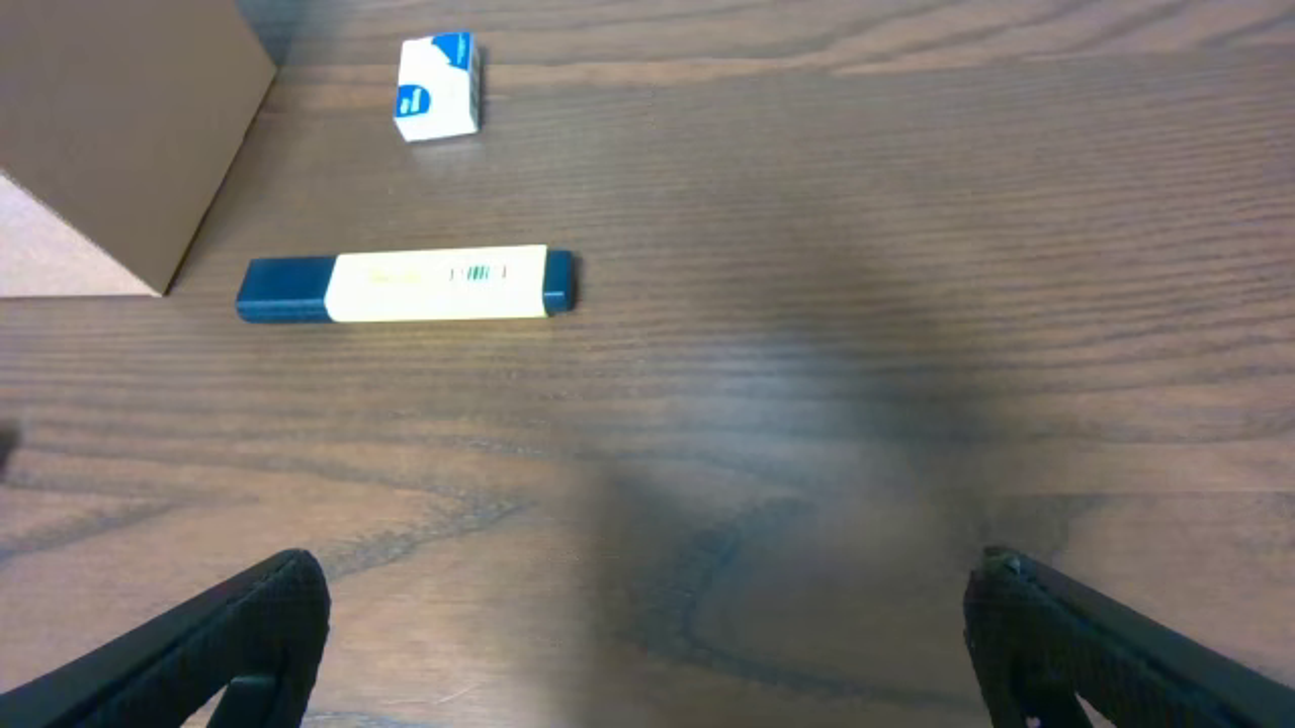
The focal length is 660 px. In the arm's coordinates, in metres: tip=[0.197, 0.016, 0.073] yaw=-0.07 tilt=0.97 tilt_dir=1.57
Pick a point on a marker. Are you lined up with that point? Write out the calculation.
Marker: pixel (405, 288)
Spot straight below the gripper: (679, 666)
Gap right in the picture ≈ -0.088 m
Gap up in the picture ≈ 0.115 m
Picture right, in the arm's axes = (cos(yaw), sin(yaw)) = (cos(-0.07), sin(-0.07)) = (0.998, -0.070)
Picture up, in the arm's axes = (-sin(yaw), cos(yaw)) = (0.070, 0.998)
Move = gap right × picture right + gap up × picture up = -0.088 × (0.998, -0.070) + 0.115 × (0.070, 0.998) = (-0.080, 0.121) m
Target = tip + move = (0.197, 0.016) + (-0.080, 0.121) = (0.117, 0.137) m
Length of the move = √((-0.080)² + 0.121²) = 0.145 m
Lined up (within 0.02 m)? 0.145 ≥ 0.02, so no
